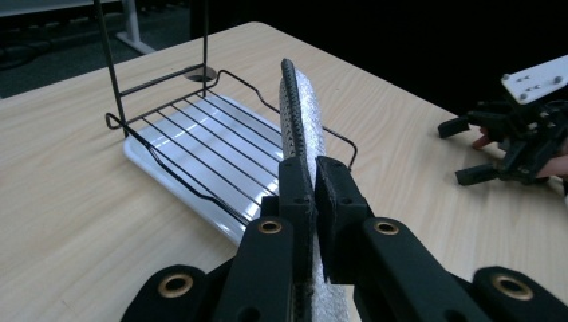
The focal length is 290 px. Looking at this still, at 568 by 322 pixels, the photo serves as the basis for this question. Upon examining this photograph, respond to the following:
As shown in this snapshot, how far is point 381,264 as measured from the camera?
0.197 ft

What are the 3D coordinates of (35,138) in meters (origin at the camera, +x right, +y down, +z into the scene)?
(-0.246, -0.022, 0.286)

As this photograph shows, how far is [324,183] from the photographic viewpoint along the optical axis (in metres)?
0.091

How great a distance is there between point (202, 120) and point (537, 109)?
377 mm

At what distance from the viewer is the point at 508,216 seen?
13.76 inches

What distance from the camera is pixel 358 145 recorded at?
1.266 ft

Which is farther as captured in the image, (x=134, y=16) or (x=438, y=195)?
(x=134, y=16)

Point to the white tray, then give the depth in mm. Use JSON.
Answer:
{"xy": [221, 152], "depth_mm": 319}

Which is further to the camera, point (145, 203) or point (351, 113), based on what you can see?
point (351, 113)

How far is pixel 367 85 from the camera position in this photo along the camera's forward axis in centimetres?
51.3

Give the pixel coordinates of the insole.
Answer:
(304, 128)

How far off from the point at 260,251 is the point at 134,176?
0.257 meters

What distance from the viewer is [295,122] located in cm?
13.7

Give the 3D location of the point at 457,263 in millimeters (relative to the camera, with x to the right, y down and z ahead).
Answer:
(171, 101, 285)

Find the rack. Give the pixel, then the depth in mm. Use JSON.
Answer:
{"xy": [201, 144], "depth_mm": 321}

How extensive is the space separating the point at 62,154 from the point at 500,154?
0.570m

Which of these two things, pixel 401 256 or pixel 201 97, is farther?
pixel 201 97

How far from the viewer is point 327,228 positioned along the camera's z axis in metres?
0.083

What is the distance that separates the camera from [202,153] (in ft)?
1.025

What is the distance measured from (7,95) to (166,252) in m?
1.598
